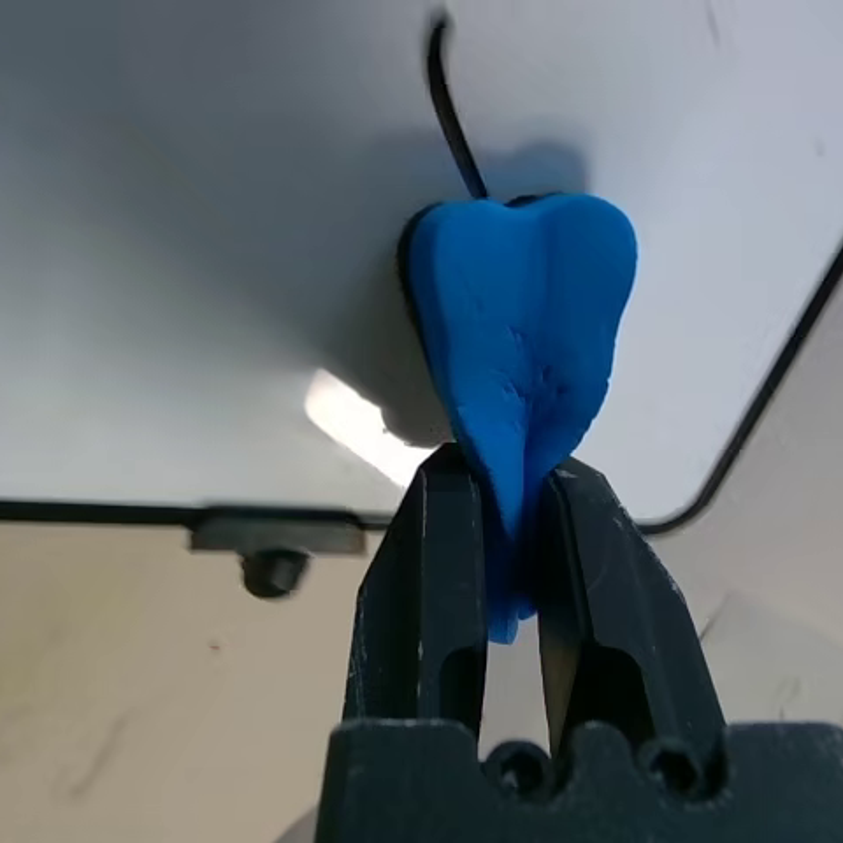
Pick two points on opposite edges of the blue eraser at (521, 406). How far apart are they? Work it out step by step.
Physical size ≈ 6.4 cm
Endpoints: (521, 206), (521, 617)
Size in pixels = 617 - 206 = 411 px
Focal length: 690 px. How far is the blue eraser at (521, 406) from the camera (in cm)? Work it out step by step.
Distance = focal length · physical size / size in pixels = 690 · 6.4 / 411 = 10.7 cm
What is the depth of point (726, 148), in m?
0.12
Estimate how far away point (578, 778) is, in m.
0.06
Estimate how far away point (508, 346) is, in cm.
10.4
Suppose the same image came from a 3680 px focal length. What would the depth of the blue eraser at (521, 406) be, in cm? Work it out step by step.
Distance = focal length · physical size / size in pixels = 3680 · 6.4 / 411 = 57.3 cm
